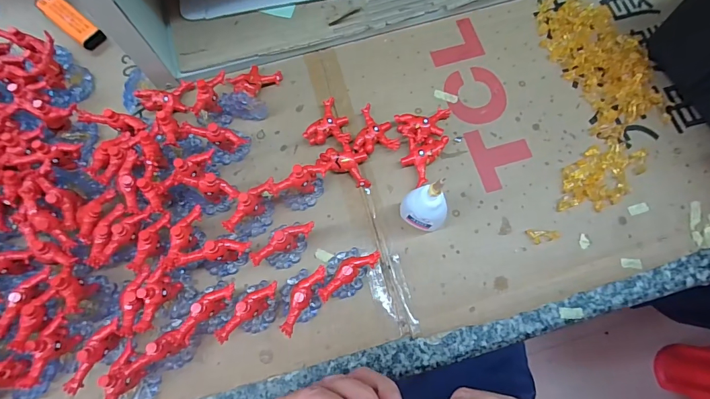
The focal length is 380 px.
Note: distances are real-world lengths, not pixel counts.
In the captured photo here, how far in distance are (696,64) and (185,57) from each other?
436 millimetres

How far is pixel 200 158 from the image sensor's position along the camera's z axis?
29.8 centimetres

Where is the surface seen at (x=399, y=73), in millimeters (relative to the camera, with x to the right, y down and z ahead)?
(42, -119, 360)

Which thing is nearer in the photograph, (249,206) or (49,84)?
(249,206)

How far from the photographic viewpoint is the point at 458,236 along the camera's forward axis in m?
0.313

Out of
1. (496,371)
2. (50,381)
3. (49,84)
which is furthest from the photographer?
(496,371)

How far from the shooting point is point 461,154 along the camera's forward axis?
1.097 feet

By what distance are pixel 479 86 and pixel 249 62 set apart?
0.215m

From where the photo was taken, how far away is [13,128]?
31.1 cm

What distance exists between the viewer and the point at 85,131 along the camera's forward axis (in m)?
0.342

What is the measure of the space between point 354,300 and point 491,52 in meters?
0.264

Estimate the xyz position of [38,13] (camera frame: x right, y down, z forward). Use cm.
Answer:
(-31.7, -18.6, 38.2)

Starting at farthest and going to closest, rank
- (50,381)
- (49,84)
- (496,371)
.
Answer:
(496,371)
(49,84)
(50,381)

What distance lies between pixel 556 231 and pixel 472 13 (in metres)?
0.226

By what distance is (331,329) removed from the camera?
0.296 m

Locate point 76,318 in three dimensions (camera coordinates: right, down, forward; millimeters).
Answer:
(-217, 92, 296)

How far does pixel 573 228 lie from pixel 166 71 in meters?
0.372

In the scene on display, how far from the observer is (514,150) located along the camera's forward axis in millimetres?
333

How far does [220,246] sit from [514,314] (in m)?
0.229

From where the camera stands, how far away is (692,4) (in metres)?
0.292

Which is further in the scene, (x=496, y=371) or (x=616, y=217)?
(x=496, y=371)

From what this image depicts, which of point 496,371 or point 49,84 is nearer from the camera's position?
point 49,84

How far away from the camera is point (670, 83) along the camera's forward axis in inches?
13.64
